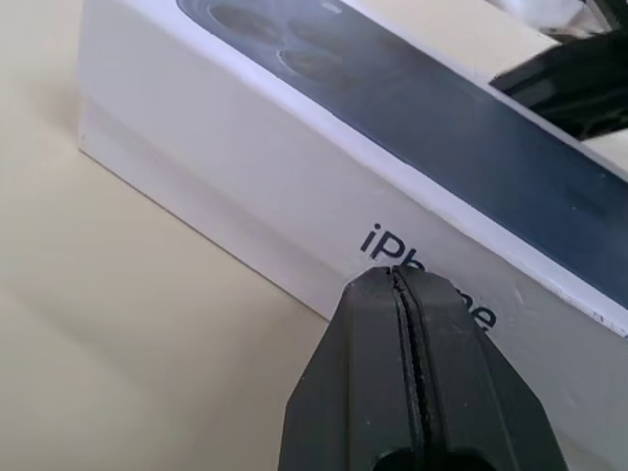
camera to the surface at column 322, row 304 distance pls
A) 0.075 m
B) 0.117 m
B)
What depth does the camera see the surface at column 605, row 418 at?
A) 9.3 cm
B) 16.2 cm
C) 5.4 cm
A)
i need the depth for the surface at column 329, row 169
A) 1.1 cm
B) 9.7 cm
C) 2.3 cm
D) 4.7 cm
B)
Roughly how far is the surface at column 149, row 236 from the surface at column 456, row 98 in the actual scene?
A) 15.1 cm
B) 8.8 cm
B)
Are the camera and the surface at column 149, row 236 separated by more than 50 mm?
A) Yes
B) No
A)
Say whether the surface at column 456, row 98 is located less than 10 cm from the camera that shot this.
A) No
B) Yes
A)
